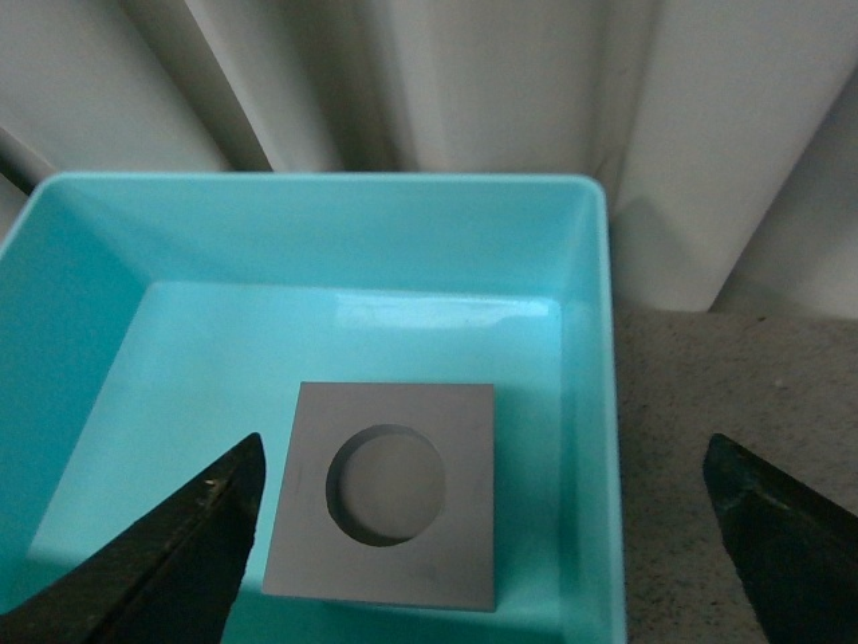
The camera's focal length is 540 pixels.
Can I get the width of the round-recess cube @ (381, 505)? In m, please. 0.089 metres
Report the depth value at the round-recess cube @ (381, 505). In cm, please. 22.7 centimetres
